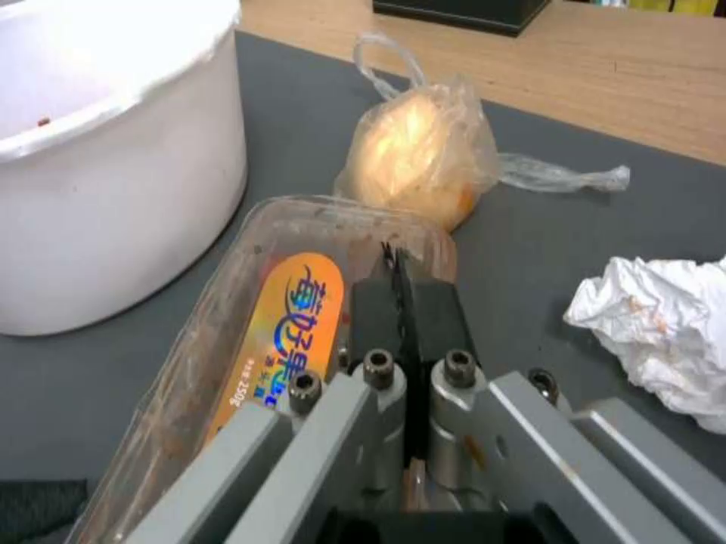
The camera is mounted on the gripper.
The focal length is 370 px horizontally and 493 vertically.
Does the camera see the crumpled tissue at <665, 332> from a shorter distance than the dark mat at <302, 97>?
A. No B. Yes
B
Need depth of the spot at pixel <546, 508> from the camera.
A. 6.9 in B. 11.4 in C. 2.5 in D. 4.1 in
C
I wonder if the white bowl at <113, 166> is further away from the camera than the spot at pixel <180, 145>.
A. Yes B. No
B
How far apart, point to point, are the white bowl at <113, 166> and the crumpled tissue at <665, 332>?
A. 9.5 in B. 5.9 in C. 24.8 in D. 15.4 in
A
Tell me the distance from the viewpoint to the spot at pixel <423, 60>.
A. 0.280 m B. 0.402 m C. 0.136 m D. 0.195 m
B
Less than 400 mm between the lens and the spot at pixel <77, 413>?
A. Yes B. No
A
